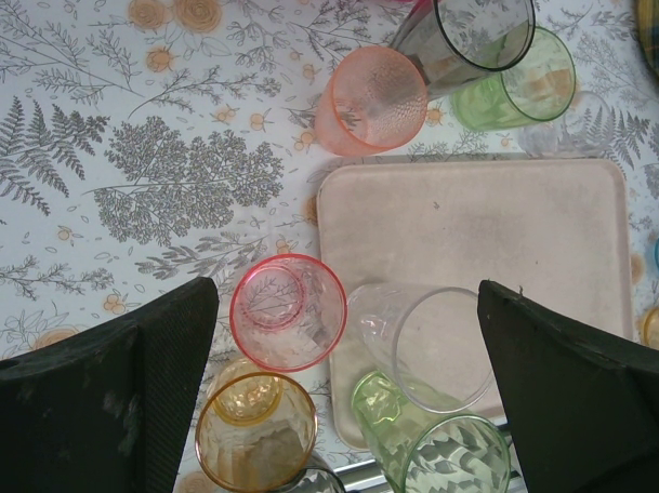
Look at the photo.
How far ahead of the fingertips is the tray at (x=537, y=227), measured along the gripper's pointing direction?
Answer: 0.231 m
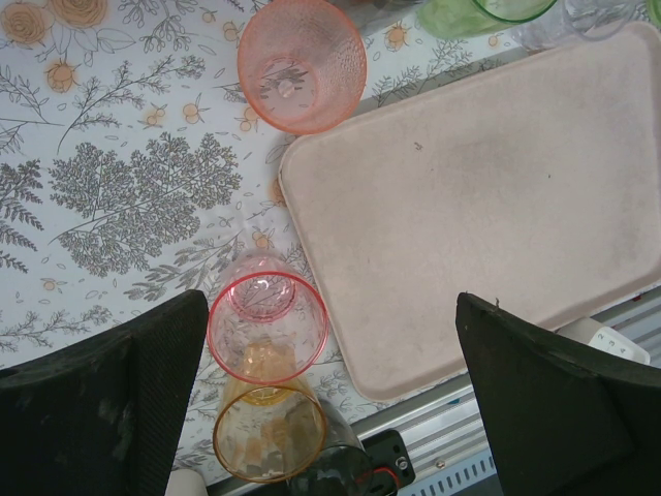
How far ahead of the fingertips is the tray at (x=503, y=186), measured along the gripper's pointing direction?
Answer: 0.214 m
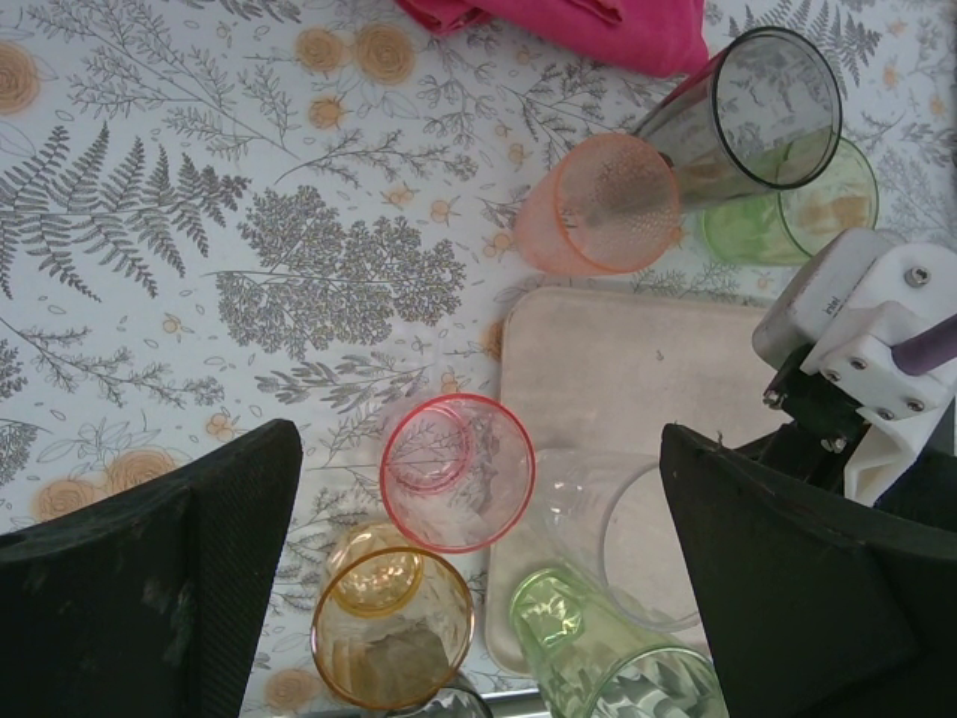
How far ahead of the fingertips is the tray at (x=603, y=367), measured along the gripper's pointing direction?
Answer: 0.189 m
